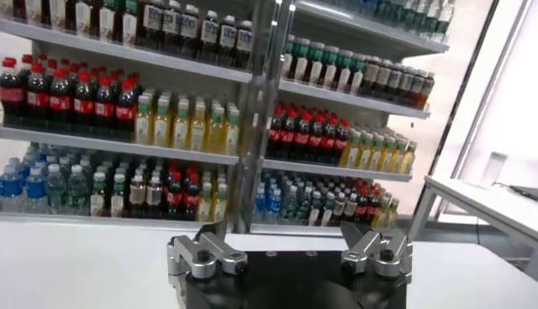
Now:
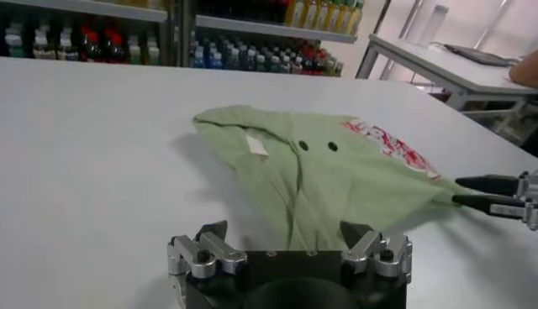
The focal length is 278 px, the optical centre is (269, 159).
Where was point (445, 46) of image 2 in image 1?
[510, 187]
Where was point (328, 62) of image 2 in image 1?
[383, 198]
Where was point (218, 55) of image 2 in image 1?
[278, 192]
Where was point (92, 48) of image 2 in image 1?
[174, 184]
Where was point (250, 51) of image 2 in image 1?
[307, 188]
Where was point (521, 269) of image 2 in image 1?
out of view
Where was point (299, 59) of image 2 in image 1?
[354, 195]
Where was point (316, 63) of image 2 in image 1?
[371, 199]
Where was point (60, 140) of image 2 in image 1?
out of view
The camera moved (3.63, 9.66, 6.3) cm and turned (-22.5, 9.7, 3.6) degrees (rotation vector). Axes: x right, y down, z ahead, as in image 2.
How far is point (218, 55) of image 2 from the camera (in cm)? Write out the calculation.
Same point in image 1: (278, 192)
Lens distortion: small
Without the rotation = (278, 192) rotated by (22.5, -9.7, -3.6) degrees = (228, 81)
Parallax in y = 81 - 55 = 26 px
Pixels from centre = 81 - 159 = -78 px
Depth = (focal length · move down - pixels from centre · move ahead) / parallax = (278 · 9.66 - (-78) · 6.3) / 26 = (2685.48 - (-491.4)) / 26 = 3176.88 / 26 = 122.2 cm
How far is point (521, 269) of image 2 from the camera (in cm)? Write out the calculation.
Same point in image 1: out of view, so can't triangulate
Depth ≈ 30.3 cm
